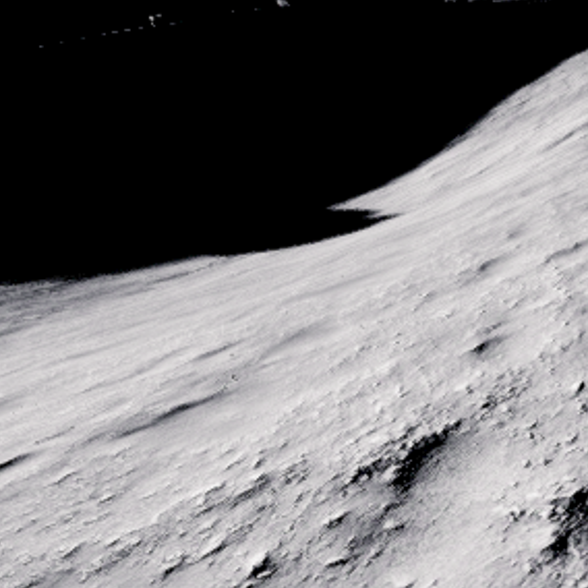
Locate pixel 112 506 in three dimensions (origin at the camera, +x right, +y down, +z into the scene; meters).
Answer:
(-1.04, 1.25, 4.50)

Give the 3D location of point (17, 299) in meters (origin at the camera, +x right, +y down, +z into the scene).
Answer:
(-9.21, -0.04, 25.10)

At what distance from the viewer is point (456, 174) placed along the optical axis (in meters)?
23.7

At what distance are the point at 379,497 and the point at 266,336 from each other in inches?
186

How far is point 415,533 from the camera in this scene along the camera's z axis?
2.82 m

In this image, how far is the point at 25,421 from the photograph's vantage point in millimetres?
7774

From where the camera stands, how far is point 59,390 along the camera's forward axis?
9.01 meters

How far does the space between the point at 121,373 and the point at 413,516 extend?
6253 mm

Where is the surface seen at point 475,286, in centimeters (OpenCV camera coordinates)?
(178, -8, 630)

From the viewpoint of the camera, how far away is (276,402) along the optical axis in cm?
529

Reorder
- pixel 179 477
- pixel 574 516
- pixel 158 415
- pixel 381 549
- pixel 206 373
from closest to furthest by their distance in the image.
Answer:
pixel 574 516 → pixel 381 549 → pixel 179 477 → pixel 158 415 → pixel 206 373

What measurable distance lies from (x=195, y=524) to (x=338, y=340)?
117 inches

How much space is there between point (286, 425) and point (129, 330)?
875 centimetres

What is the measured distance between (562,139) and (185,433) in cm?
1855

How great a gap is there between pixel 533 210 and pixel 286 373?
544cm

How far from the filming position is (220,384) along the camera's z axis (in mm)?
6456

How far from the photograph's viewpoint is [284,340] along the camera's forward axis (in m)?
7.32

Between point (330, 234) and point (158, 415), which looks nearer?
point (158, 415)

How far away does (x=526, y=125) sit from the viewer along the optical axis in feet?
89.9

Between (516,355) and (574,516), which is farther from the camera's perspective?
(516,355)

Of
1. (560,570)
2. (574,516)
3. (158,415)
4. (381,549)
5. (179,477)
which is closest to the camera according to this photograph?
(560,570)

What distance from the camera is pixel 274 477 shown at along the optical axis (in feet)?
12.7

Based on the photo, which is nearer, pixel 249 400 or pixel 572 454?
pixel 572 454
